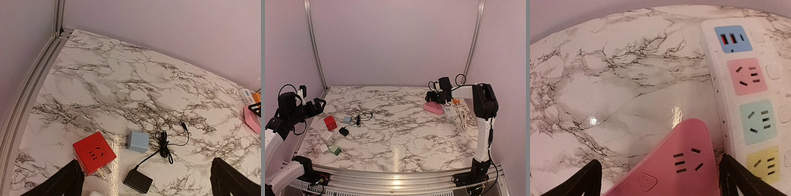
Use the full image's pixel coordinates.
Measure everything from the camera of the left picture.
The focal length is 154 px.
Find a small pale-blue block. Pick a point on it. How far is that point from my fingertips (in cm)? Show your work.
Where the fingertips would meet: pixel (146, 169), depth ≈ 9.3 cm
Small pale-blue block: pixel (137, 141), depth ≈ 32.2 cm
Ahead = object depth − fingertip depth = 32.2 − 9.3 = 22.9 cm
Right of the fingertips ≈ -1.8 cm
Down from the fingertips ≈ 6.0 cm
Distance = √(ahead² + right² + down²) = √(22.9² + (-1.8)² + 6.0²) = 23.7 cm
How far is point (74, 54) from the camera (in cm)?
43.7
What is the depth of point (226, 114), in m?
0.559
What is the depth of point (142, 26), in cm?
54.4
